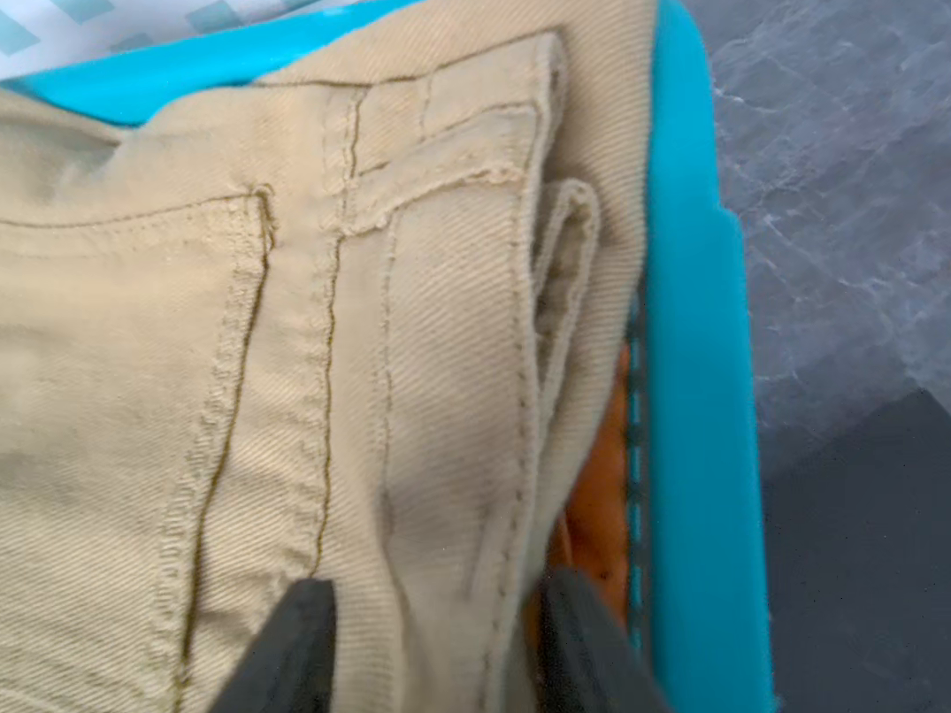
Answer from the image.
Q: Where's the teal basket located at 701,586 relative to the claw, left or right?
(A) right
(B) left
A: (A)
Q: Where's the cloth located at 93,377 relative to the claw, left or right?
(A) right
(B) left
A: (B)
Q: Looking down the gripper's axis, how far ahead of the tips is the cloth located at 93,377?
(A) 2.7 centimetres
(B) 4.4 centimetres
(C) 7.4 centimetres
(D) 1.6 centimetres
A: (C)
